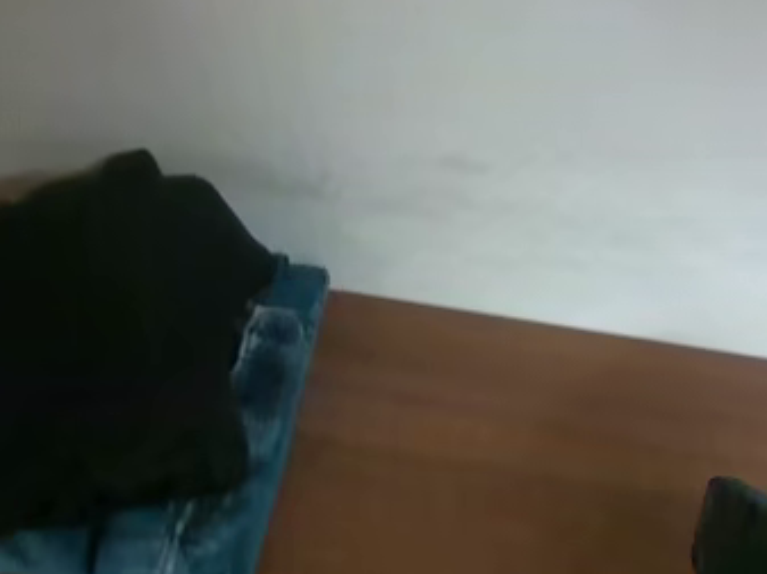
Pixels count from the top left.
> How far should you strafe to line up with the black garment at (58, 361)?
18 cm to the left
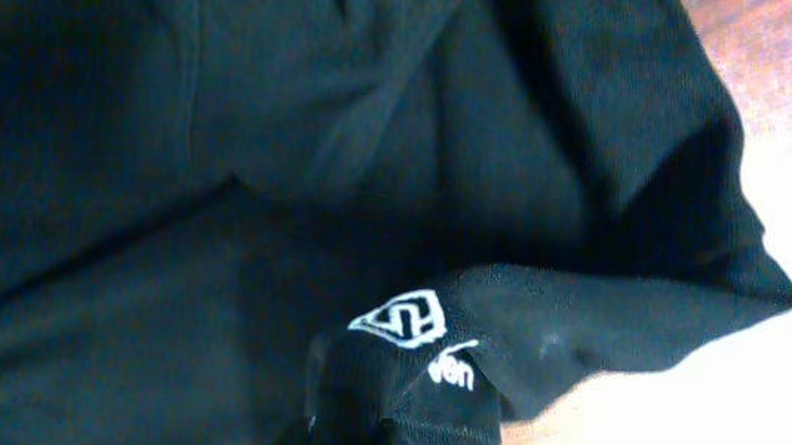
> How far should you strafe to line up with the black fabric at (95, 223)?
11 cm to the left
